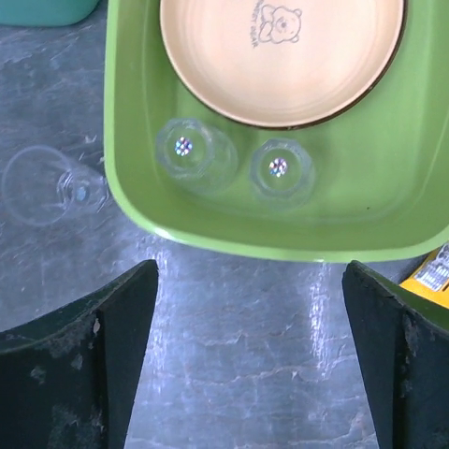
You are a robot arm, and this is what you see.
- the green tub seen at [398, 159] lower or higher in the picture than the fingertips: higher
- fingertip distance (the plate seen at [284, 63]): 23.8 centimeters
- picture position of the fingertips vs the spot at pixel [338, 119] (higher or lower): lower
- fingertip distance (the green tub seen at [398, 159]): 23.7 centimeters
